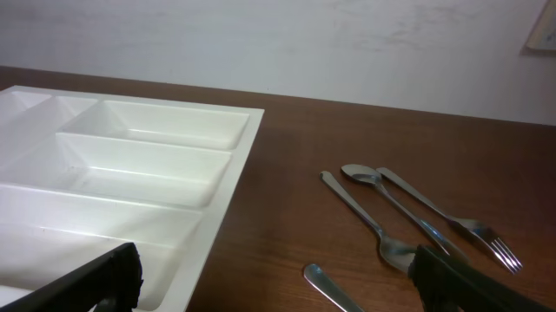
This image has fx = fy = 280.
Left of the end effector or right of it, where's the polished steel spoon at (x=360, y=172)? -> Right.
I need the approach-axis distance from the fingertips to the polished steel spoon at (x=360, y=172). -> 28 cm.
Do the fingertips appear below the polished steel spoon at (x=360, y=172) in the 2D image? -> Yes.
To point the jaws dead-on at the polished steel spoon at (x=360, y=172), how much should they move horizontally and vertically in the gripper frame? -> 12 cm to the right, 12 cm down.
